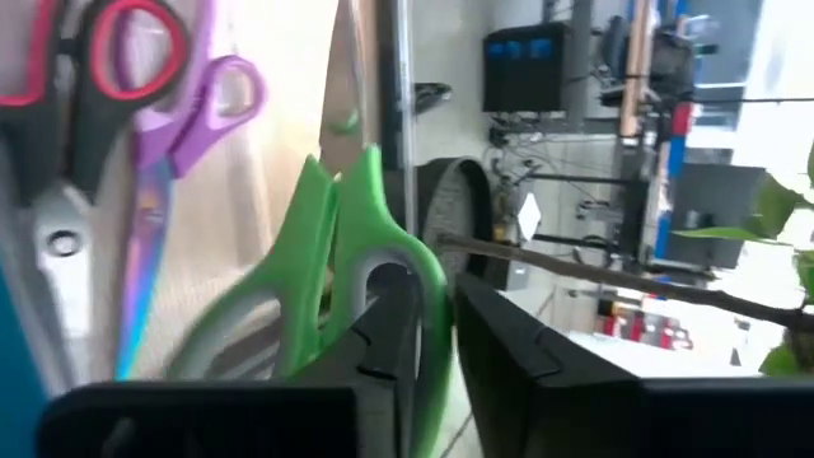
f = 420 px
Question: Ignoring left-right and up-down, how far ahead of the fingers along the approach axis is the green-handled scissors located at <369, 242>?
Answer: 1.0 cm

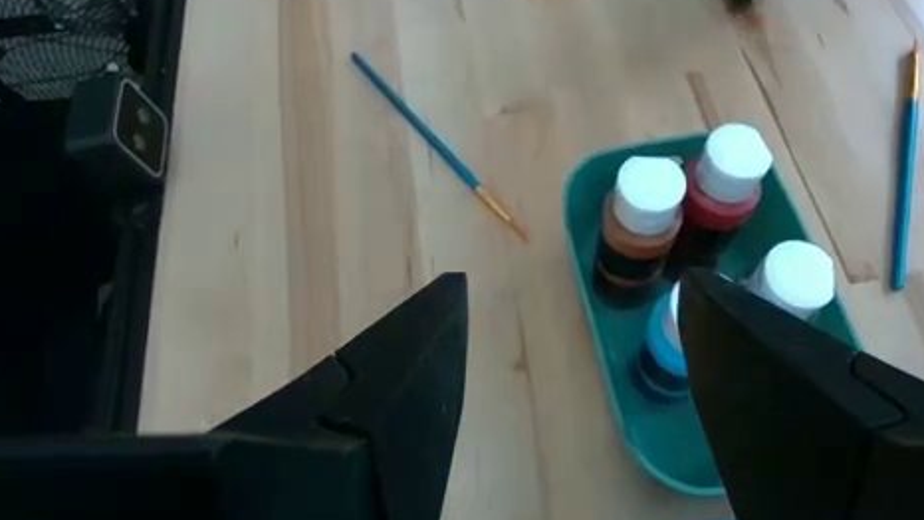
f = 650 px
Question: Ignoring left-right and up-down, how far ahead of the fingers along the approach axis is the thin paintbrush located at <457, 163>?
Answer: 25.9 cm

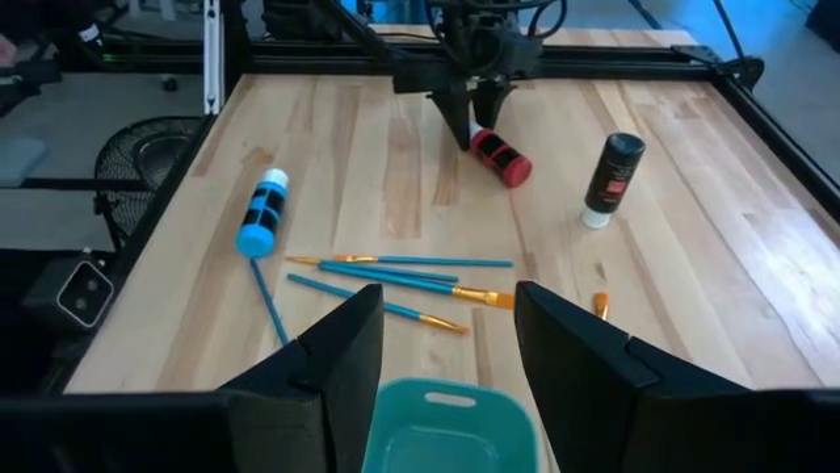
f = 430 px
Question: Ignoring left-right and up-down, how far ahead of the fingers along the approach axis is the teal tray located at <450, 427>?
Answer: 13.5 cm

